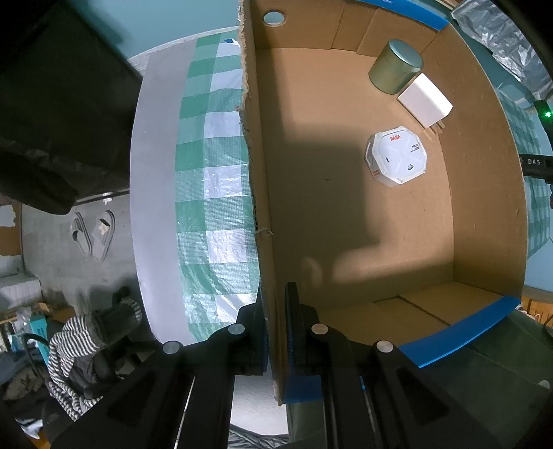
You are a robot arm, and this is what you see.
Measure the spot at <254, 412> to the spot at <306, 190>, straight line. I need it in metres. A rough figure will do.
Estimated: 0.27 m.
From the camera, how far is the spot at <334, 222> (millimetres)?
The depth is 185 mm.
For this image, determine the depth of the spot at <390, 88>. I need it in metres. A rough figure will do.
It's 0.17 m away.
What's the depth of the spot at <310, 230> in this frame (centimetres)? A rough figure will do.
It's 18 cm away.
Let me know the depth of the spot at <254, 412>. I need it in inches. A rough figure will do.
That's 8 in.
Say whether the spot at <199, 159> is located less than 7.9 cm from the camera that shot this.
No
